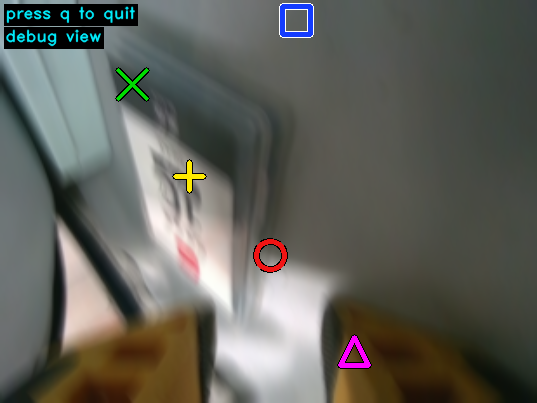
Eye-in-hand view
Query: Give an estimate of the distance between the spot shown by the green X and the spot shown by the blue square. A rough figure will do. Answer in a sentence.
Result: As the crow flies, the spot shown by the green X to the spot shown by the blue square is 5 centimeters.
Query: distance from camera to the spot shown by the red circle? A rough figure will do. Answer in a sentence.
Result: The distance between the lens and the spot shown by the red circle is 10 centimeters.
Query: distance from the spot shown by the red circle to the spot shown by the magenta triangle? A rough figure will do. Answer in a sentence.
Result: The spot shown by the red circle and the spot shown by the magenta triangle sit about 4 centimeters from each other.
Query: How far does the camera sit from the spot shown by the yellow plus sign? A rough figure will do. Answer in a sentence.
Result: From the look of it, the spot shown by the yellow plus sign is 9 centimeters from the camera.
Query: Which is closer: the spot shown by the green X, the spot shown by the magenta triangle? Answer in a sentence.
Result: Between the spot shown by the green X and the spot shown by the magenta triangle, the lens is nearest to the spot shown by the magenta triangle.
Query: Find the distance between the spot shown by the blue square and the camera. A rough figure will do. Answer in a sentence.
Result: The scene depth at the spot shown by the blue square is 6 centimeters.
